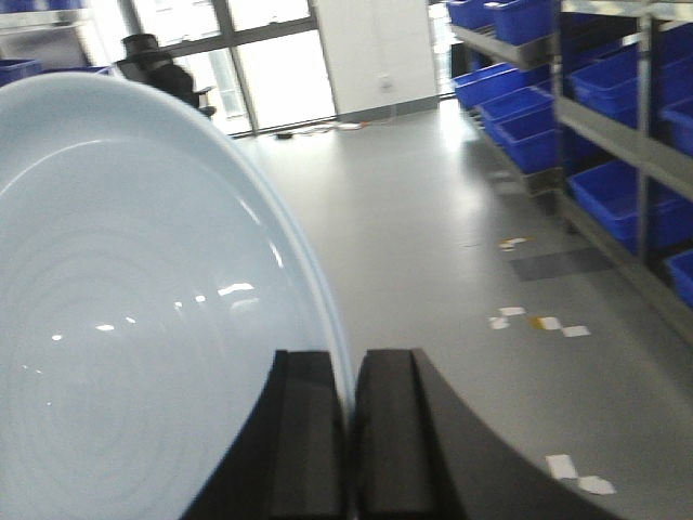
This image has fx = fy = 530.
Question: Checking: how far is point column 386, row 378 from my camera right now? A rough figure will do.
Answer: Looks like 0.1 metres.

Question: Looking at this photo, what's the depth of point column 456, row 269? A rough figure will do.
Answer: About 2.2 metres from the camera.

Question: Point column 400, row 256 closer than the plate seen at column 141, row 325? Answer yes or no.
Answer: no

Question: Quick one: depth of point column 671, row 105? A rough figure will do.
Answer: It's about 1.3 metres away.

